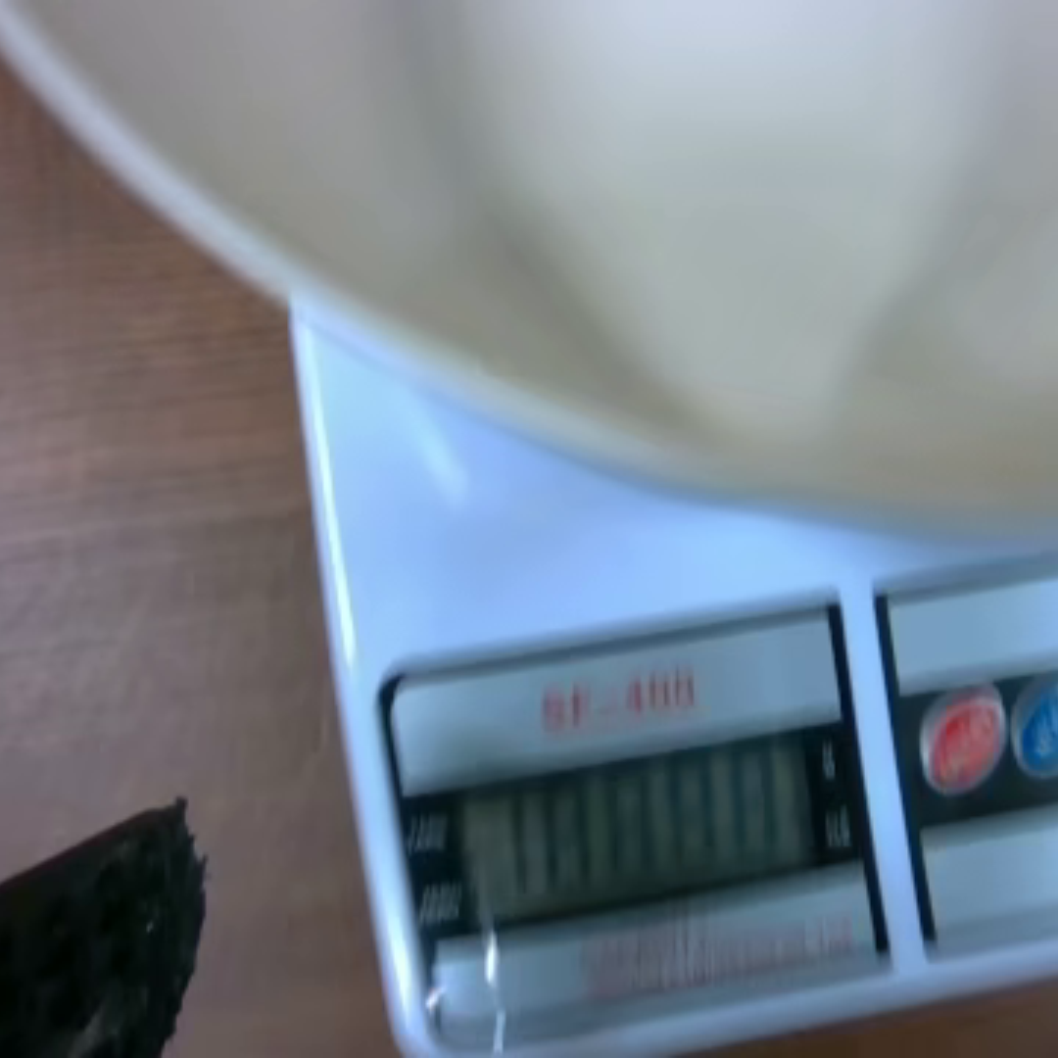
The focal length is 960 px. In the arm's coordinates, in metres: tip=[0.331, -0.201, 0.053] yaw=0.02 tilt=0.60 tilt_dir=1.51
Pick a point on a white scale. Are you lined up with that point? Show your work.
White scale: pixel (739, 733)
Spot straight below the gripper: (641, 806)
Offset right in the picture ≈ 0.014 m
Offset up in the picture ≈ 0.011 m
Picture right, in the arm's axes = (cos(yaw), sin(yaw)) = (cos(0.02), sin(0.02)) = (1.000, 0.020)
Picture up, in the arm's axes = (-sin(yaw), cos(yaw)) = (-0.020, 1.000)
Move = offset right × picture right + offset up × picture up = 0.014 × (1.000, 0.020) + 0.011 × (-0.020, 1.000) = (0.014, 0.011) m
Goal = tip + move = (0.331, -0.201) + (0.014, 0.011) = (0.345, -0.190) m
Length of the move = √(0.014² + 0.011²) = 0.018 m
Lined up (within 0.02 m)? 0.018 < 0.02, so yes
